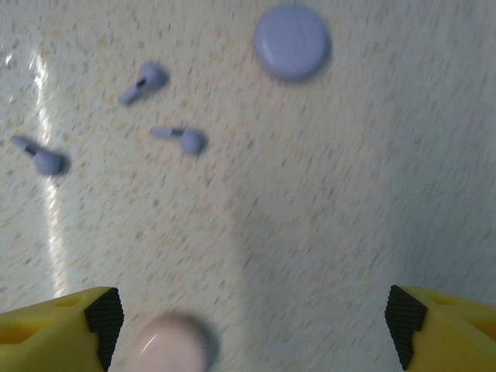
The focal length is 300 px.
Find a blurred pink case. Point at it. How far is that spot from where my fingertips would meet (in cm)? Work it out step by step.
Where the fingertips would meet: pixel (253, 301), depth ≈ 9.3 cm
Blurred pink case: pixel (167, 349), depth ≈ 18.4 cm
Forward = object depth - fingertip depth = 18.4 - 9.3 = 9.1 cm
Right of the fingertips ≈ -5.1 cm
Down from the fingertips ≈ 6.3 cm
Straight-line distance = sqrt(forward^2 + right^2 + down^2) = sqrt(9.1^2 + (-5.1)^2 + 6.3^2) = 12.2 cm
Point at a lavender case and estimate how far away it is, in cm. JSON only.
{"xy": [292, 43], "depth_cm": 19.2}
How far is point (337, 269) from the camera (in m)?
0.219
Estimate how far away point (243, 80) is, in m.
0.207
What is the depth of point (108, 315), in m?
0.085
